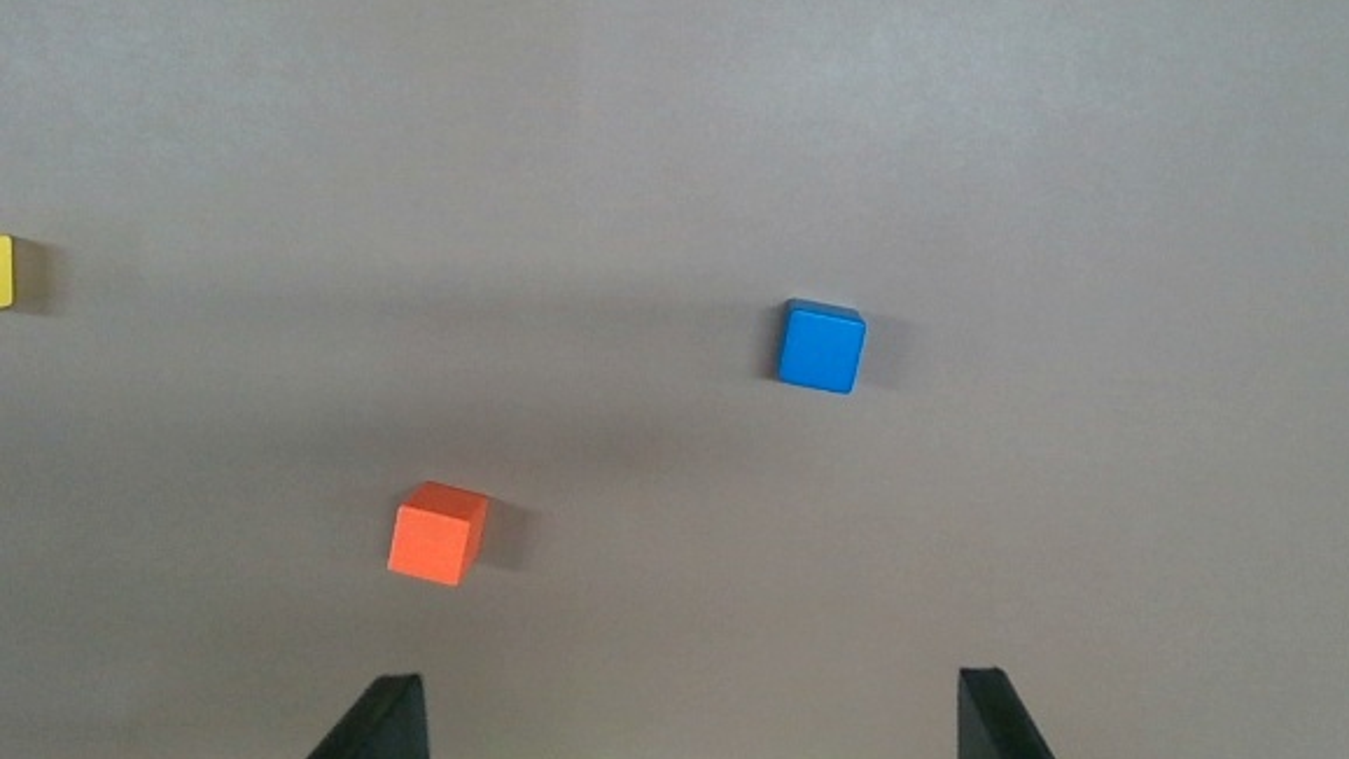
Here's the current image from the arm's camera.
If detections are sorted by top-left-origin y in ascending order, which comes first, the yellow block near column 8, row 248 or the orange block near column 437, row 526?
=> the yellow block
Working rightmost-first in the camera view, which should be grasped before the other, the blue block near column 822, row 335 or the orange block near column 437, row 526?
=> the blue block
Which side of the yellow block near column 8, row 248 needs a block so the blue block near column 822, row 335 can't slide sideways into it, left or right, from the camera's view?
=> right
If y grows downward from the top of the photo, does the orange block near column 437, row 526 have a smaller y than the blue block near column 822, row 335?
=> no
